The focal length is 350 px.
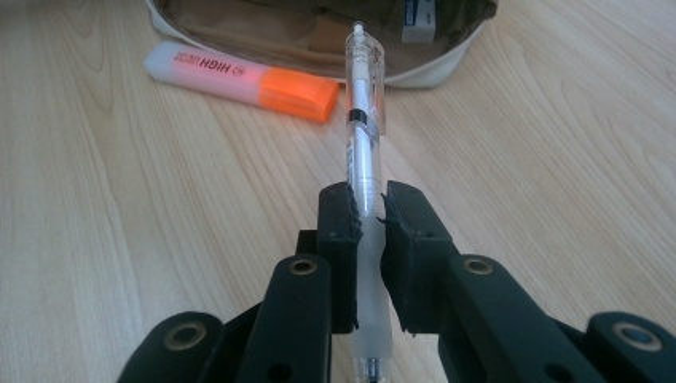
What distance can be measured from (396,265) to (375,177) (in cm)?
2.6

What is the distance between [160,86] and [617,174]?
25.6cm

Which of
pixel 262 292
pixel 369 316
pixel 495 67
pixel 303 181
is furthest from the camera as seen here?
pixel 495 67

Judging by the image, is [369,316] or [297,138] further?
[297,138]

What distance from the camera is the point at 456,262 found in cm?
7.0

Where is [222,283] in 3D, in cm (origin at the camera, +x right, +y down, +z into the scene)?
(-5.2, 4.2, 15.7)

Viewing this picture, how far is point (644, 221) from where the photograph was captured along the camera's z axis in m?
0.154

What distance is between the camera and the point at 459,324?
0.211ft

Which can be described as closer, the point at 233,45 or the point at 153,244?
the point at 153,244

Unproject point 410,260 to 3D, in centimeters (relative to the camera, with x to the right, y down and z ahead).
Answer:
(1.5, 1.5, 7.3)

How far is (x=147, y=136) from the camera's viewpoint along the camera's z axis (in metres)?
0.198

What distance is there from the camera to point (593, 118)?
0.586 ft

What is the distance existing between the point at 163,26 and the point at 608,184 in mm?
268

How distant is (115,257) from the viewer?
0.547 feet

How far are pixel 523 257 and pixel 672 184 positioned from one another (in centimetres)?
8.1

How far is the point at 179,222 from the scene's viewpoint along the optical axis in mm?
172

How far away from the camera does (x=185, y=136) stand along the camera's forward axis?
0.196 meters

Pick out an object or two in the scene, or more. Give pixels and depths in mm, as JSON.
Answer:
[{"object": "pen", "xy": [365, 102], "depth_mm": 113}]
